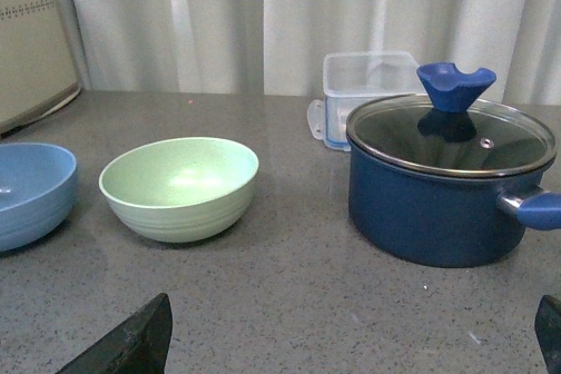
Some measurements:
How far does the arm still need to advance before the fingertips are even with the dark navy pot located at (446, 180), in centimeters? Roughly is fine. The axial distance from the jaws to the dark navy pot located at (446, 180) is 19 cm.
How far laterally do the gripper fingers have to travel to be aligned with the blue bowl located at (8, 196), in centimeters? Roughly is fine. In the left-right direction, the blue bowl located at (8, 196) is displaced from the claw by 30 cm left.
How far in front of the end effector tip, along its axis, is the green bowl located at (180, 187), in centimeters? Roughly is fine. Depth-wise, along the approach, the green bowl located at (180, 187) lies in front of the fingers by 30 cm.
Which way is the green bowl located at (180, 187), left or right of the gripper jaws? Relative to the gripper, the green bowl located at (180, 187) is on the left.
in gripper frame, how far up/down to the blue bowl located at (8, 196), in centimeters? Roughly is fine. For the arm to point straight at the blue bowl located at (8, 196), its up/down shift in the gripper's frame is 13 cm down.
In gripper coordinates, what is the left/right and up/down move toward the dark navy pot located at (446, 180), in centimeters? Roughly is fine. To center the dark navy pot located at (446, 180) on the tool axis, the gripper moves 8 cm right and 6 cm down.
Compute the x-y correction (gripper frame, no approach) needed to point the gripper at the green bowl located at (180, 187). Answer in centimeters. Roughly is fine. The in-plane displacement from the gripper axis to the green bowl located at (180, 187) amounts to 13 cm left and 13 cm down.
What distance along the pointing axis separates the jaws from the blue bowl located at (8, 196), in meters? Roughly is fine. Depth-wise, along the approach, the blue bowl located at (8, 196) lies in front of the fingers by 0.29 m.
